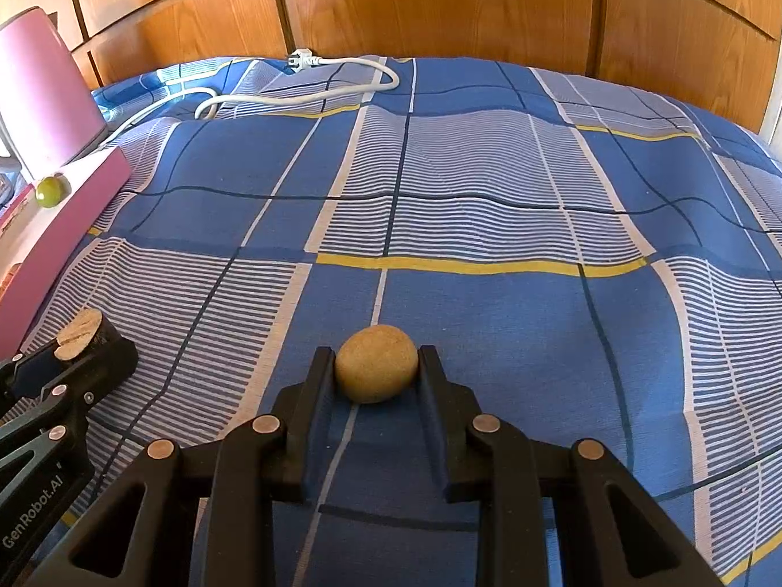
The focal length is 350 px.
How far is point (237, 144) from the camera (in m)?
0.248
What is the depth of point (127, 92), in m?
0.407
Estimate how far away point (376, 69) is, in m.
0.325
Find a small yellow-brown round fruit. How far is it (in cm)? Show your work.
Pixel: (377, 363)
Opposite edges: (359, 331), (391, 396)
Span in pixels = √((391 - 359)² + (396 - 331)²) = 72 px
Real span ≈ 2.3 cm
Distance from the camera = focal length × real span / span in pixels = 350 × 2.3 / 72 = 11.2 cm
